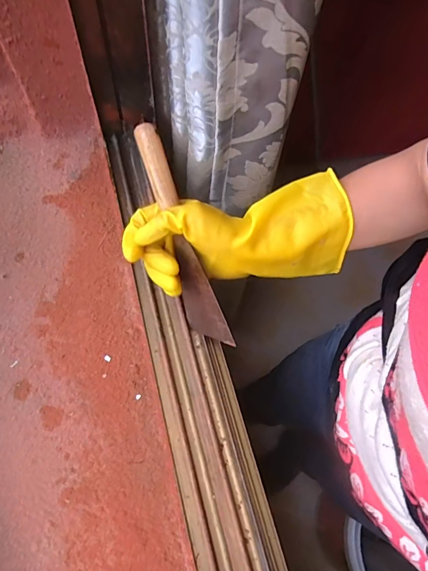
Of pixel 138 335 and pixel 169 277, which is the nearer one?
pixel 169 277

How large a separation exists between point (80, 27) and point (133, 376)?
39.6 cm

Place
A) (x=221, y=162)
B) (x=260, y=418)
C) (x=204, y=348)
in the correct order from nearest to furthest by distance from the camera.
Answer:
(x=204, y=348) < (x=221, y=162) < (x=260, y=418)

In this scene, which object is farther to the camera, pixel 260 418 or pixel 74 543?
pixel 260 418

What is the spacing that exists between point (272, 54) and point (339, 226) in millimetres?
230

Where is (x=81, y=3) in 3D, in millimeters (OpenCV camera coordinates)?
(-142, -302, 395)

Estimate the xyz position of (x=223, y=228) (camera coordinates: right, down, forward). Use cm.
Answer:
(0.9, -5.2, 33.6)

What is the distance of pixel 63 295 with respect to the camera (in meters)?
0.457

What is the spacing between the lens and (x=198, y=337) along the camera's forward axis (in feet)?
1.363

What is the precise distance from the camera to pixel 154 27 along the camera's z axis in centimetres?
46.6

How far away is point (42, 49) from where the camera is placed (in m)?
0.444

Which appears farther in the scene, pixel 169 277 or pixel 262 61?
pixel 262 61

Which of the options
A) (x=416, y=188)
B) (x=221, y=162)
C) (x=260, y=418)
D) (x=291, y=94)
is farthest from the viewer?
(x=260, y=418)

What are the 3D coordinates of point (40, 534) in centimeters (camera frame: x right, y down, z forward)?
(-16.6, 23.8, 35.2)

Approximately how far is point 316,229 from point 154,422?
10.28 inches

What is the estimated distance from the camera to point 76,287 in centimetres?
46.2

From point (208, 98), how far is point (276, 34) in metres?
0.105

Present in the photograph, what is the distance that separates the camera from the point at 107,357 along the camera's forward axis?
42.6 cm

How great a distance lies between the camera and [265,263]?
358 millimetres

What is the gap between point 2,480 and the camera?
36.6cm

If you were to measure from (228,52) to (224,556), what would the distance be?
51.8 centimetres

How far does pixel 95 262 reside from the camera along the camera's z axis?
47.8 cm

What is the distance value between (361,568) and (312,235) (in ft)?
2.713
